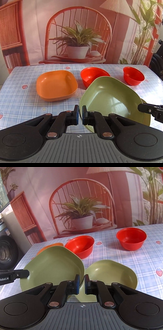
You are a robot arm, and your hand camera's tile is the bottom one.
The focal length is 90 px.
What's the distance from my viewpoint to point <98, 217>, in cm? approximately 57.6 centimetres
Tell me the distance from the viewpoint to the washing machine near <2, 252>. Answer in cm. approximately 109.0 centimetres
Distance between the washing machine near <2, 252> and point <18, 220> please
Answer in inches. approximately 35.5 inches
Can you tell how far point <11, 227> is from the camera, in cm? approximately 112.9 centimetres
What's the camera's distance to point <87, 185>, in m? approximately 0.454 metres
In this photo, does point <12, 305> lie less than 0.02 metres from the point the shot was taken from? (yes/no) no
